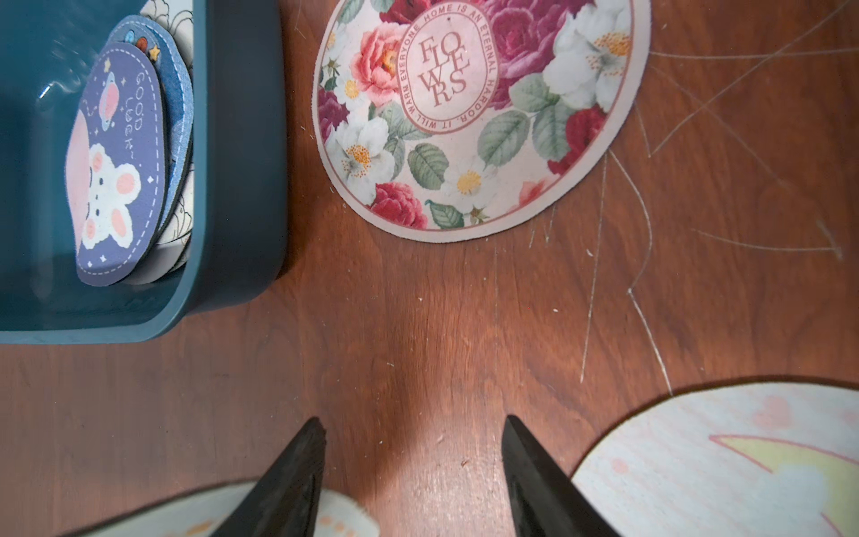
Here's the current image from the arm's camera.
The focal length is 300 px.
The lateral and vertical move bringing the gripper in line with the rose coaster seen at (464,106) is 23 mm to the right and 87 mm up.
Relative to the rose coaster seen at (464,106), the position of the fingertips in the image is lower.
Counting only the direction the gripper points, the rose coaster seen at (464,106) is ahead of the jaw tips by 114 mm.
